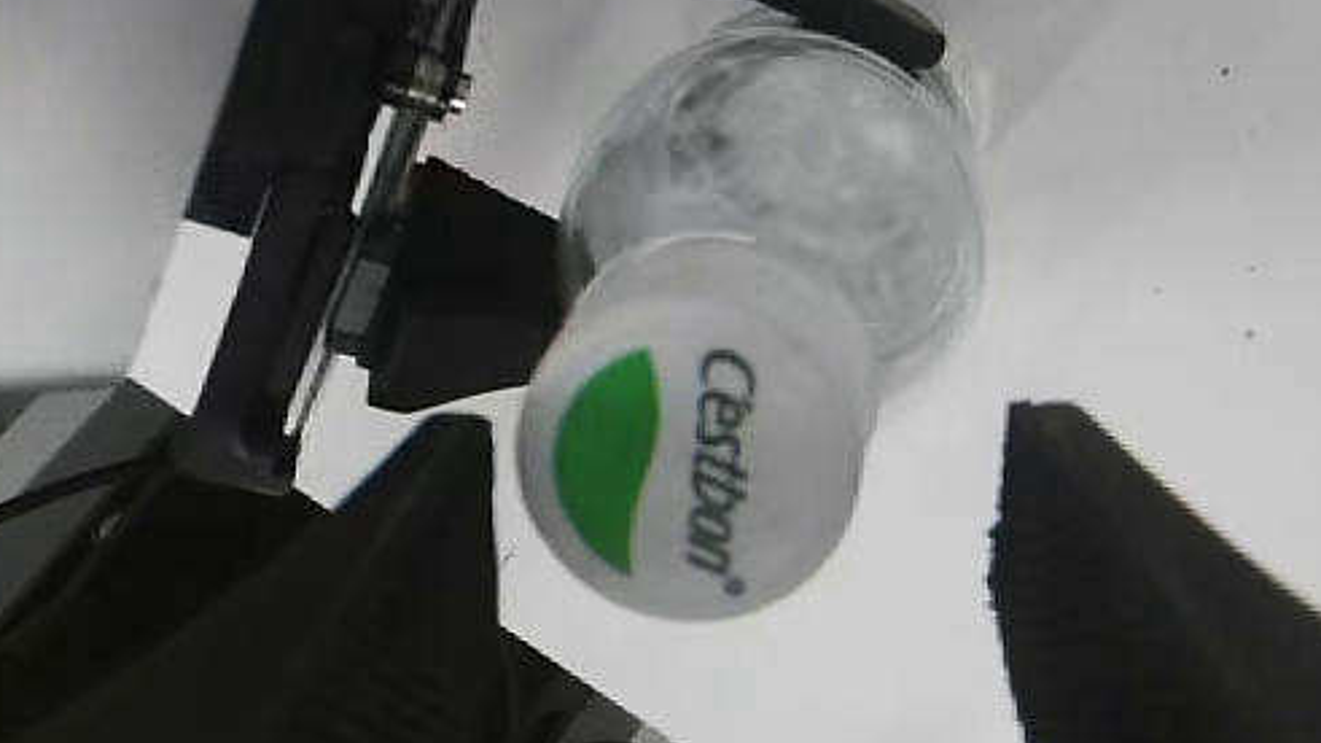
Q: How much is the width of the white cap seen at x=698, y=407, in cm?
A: Around 3.0 centimetres across.
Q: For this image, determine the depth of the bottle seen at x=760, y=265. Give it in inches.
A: About 5.0 inches from the camera.
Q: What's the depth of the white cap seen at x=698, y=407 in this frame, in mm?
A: Depth: 113 millimetres.
